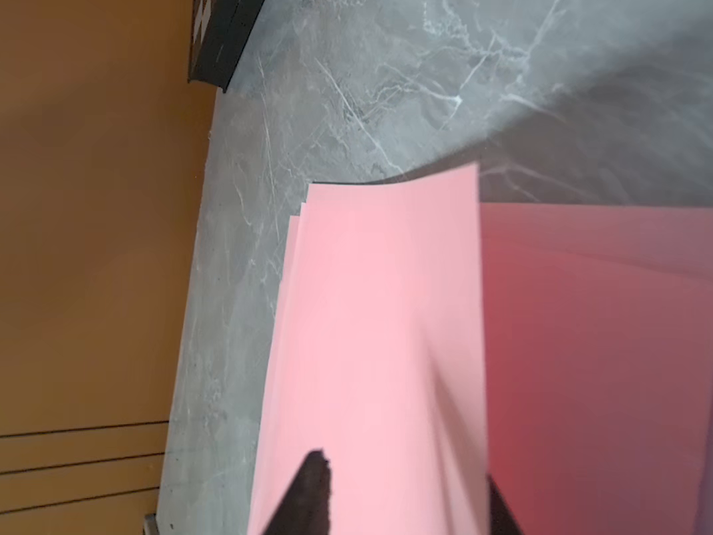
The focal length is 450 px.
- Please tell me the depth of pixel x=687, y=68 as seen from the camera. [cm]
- 8.8 centimetres or so.
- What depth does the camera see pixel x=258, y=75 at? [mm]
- Depth: 379 millimetres.
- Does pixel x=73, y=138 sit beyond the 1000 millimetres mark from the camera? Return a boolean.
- False
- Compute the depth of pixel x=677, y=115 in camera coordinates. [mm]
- Pixel x=677, y=115 sits about 90 millimetres away.
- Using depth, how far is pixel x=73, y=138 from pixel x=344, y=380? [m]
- Somewhere around 0.472 metres.
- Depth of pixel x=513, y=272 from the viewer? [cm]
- About 12.7 centimetres.
